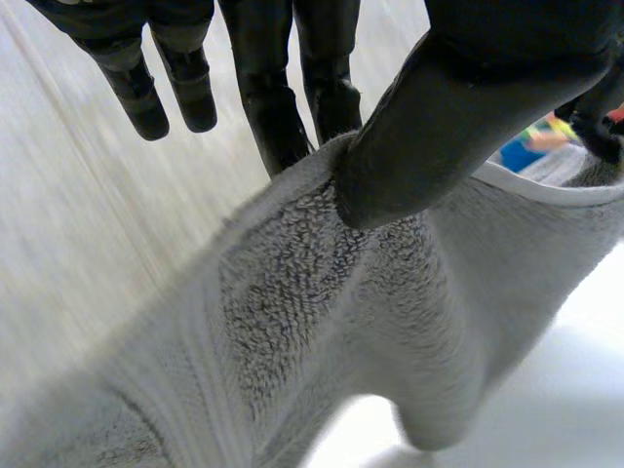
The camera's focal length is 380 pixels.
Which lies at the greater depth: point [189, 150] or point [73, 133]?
Point [189, 150].
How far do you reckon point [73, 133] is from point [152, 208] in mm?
166 millimetres.
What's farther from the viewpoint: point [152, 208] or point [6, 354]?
Point [152, 208].
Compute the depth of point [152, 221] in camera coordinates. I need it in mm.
629 millimetres.
